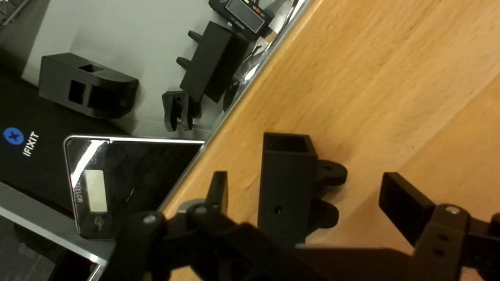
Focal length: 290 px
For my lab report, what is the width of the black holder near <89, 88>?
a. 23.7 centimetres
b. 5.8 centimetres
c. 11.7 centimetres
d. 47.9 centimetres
b
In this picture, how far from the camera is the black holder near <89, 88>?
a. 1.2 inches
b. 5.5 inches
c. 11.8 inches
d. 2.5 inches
c
